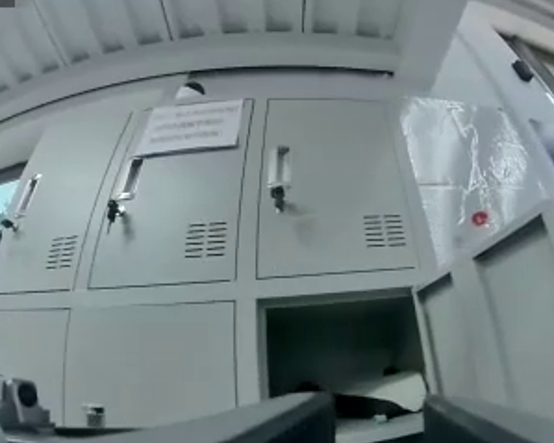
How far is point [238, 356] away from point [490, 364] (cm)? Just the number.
32.4
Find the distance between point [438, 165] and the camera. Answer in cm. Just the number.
59.8
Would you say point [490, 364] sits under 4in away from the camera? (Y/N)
N
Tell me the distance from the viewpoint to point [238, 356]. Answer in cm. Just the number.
37.4
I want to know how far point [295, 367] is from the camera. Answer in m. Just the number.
0.700
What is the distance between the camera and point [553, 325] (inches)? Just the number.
5.9
